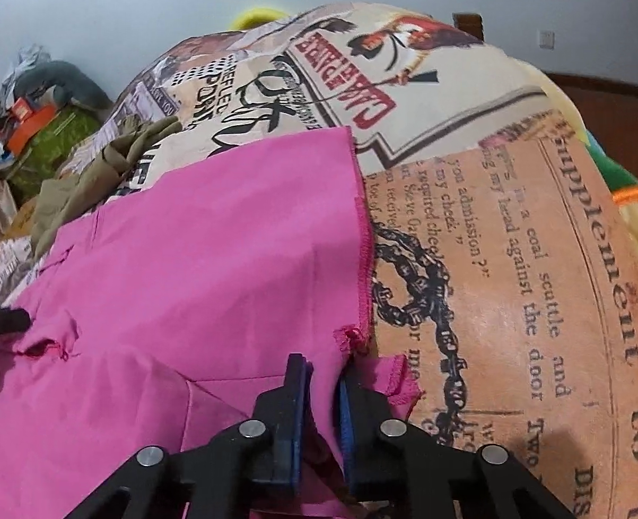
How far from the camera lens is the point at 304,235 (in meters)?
0.162

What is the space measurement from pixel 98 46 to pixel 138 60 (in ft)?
0.832

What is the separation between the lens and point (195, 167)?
250 millimetres

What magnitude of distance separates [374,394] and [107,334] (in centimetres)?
14.4

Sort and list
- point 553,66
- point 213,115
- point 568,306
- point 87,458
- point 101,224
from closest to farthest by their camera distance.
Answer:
point 87,458 → point 568,306 → point 101,224 → point 213,115 → point 553,66

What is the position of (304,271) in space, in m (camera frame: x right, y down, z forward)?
(-0.007, 0.006, 0.149)

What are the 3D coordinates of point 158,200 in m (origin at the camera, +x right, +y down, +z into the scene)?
(-0.130, -0.050, 0.240)

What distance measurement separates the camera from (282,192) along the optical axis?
19.9 centimetres

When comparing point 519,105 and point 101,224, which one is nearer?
point 519,105

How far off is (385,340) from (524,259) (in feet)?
0.268

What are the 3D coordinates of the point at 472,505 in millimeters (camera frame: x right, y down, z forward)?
(36, 56, 54)

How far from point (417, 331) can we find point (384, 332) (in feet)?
0.050

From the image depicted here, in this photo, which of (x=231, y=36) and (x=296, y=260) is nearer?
(x=296, y=260)

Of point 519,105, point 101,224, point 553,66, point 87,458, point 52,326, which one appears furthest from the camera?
point 553,66

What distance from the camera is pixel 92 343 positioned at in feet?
0.476

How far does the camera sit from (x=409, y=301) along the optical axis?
14.9 cm

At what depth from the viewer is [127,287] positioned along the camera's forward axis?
0.178 metres

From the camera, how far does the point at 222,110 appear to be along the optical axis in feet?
1.363

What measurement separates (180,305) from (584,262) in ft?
0.659

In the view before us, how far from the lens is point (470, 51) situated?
23.3cm

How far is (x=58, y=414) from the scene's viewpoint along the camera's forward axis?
112mm

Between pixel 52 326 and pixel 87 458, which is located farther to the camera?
pixel 52 326

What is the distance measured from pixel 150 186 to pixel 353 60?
0.824 feet
